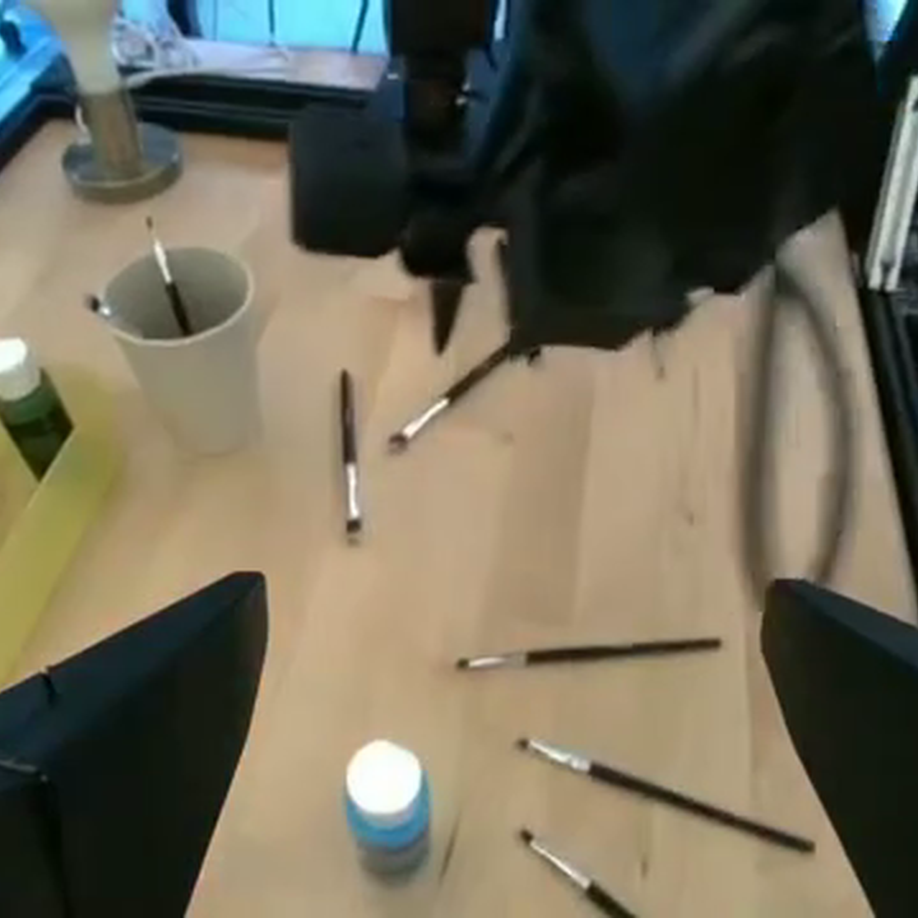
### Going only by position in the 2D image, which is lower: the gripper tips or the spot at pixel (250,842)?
the spot at pixel (250,842)

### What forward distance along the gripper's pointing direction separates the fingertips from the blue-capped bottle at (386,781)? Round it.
roughly 6 in

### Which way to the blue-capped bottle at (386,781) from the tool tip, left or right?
left

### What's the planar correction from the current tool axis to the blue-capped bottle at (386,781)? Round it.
left by 1 in, then down by 6 in

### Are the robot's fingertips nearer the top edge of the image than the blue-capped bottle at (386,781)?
yes

